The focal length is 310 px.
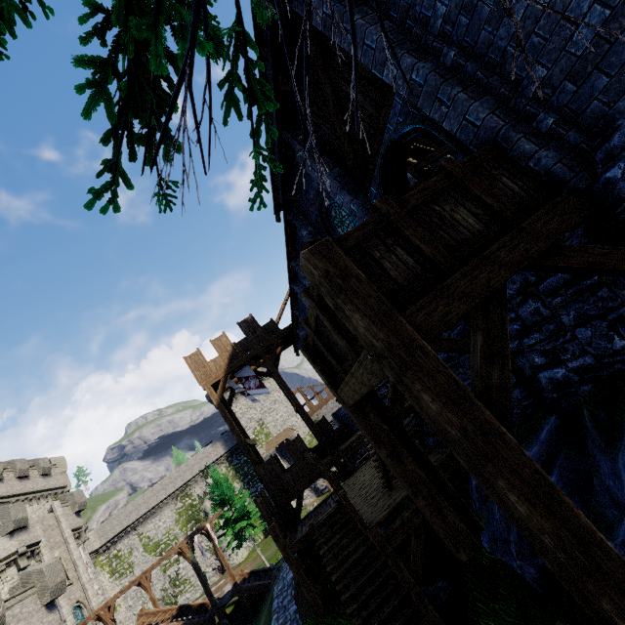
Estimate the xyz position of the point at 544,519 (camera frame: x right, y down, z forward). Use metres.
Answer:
(1.59, 1.42, 2.15)

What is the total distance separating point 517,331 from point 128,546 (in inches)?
2411

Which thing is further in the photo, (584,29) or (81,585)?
(81,585)

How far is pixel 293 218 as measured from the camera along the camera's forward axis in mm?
10492

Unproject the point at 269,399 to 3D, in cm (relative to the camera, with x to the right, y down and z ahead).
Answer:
(-722, 1452, 5191)

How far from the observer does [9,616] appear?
50.4 ft

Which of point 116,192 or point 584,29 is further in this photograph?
point 584,29

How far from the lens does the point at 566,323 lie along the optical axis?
4.46m

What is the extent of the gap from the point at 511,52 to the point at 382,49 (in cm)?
166

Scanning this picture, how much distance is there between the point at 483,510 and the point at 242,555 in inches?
2014

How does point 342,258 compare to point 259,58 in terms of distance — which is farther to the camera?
point 259,58

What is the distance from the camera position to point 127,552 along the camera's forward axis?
45688 millimetres

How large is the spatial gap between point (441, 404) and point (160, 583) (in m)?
60.8

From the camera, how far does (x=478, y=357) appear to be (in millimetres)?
2727

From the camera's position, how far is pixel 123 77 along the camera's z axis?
185 cm

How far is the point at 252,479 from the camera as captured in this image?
49.9 m

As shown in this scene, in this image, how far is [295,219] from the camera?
10.5m

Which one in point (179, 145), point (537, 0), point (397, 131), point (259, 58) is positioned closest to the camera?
point (179, 145)

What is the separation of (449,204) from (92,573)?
39.6 metres

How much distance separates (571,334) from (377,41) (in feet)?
16.3

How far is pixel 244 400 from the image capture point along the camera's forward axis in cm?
5172

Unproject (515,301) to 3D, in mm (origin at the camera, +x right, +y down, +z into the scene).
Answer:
(3316, -184, 5113)

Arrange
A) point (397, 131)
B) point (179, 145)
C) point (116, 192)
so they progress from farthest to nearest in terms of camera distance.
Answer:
point (397, 131)
point (179, 145)
point (116, 192)
